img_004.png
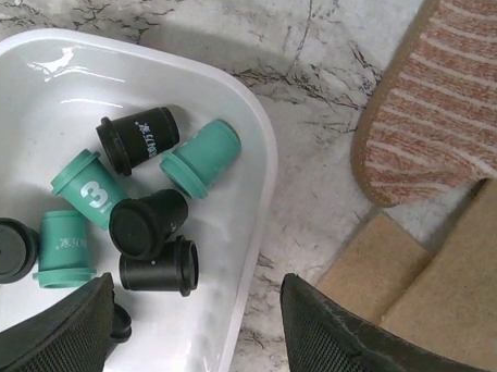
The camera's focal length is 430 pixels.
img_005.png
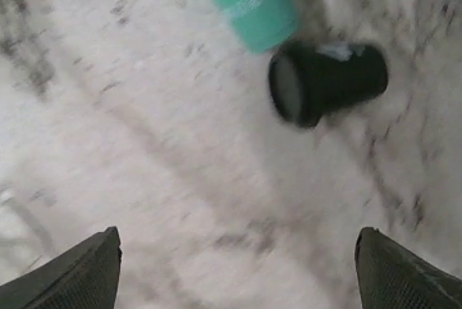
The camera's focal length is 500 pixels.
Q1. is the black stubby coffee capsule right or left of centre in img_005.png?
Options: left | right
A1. right

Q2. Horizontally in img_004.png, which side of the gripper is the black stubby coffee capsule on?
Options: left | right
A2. left

